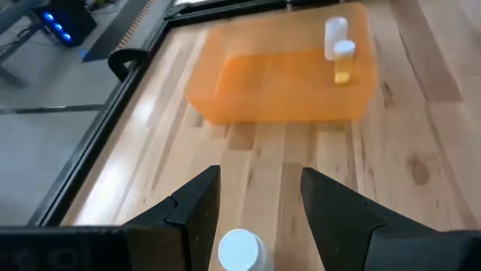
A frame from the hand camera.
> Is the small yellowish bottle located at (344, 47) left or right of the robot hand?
Right, no doubt.
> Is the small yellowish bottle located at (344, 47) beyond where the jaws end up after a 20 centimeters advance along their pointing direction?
Yes.
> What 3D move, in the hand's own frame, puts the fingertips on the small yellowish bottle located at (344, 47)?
Shift 12.5 centimeters to the right, 5.8 centimeters up and 24.6 centimeters forward.
